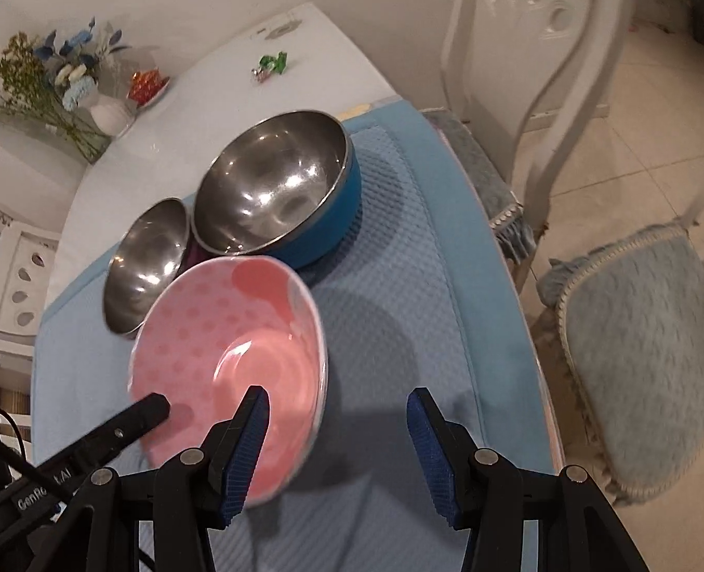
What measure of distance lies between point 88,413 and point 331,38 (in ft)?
2.107

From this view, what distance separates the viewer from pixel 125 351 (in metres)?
0.270

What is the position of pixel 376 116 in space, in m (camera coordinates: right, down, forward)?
(0.025, -0.157, 0.266)

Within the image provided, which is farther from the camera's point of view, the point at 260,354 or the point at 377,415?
the point at 260,354

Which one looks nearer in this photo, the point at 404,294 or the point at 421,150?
the point at 404,294

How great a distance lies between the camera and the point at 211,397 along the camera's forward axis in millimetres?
194

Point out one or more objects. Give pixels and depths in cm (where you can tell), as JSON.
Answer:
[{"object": "flower vase", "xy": [70, 84]}, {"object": "blue shell", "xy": [278, 188], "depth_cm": 23.1}]

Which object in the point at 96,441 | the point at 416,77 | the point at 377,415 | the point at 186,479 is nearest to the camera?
the point at 186,479

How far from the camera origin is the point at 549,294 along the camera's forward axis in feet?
1.565

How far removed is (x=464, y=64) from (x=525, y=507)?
74.2cm

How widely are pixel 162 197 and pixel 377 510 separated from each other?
427mm

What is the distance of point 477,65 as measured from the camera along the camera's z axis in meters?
0.472

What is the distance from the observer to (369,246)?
0.218m

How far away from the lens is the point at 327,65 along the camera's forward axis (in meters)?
0.363

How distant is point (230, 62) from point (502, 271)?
2.160ft

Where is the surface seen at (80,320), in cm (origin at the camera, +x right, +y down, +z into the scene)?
(-38.5, 4.0, 33.3)

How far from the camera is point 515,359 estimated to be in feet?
0.518

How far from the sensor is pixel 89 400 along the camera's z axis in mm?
271
